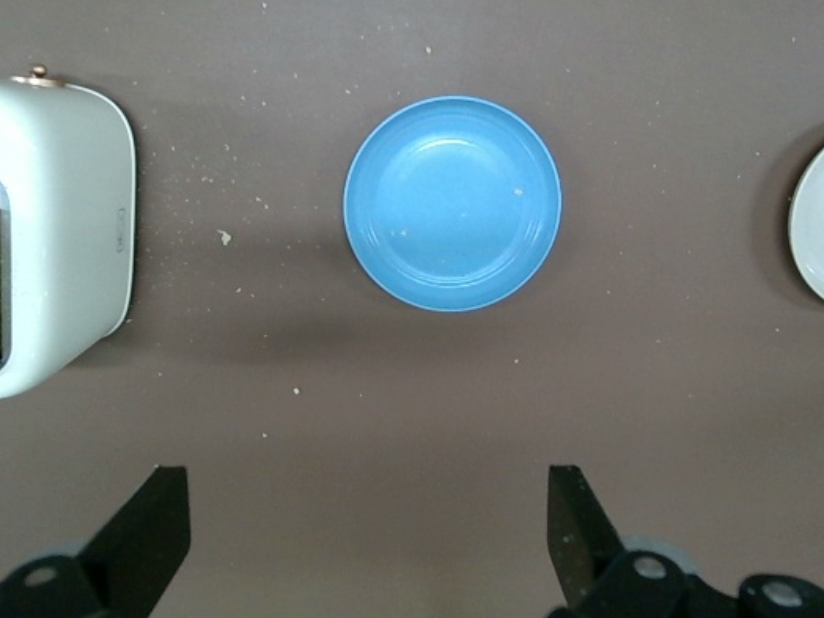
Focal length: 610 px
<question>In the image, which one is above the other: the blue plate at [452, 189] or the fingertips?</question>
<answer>the blue plate at [452, 189]</answer>
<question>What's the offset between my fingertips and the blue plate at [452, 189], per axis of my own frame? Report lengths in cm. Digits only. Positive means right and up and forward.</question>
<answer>(4.9, 8.0, 41.4)</answer>
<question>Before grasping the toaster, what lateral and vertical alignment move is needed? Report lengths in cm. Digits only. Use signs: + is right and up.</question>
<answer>(-23.4, 11.0)</answer>
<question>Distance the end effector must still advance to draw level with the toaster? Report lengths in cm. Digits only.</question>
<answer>24.4</answer>
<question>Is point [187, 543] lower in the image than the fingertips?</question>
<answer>yes</answer>
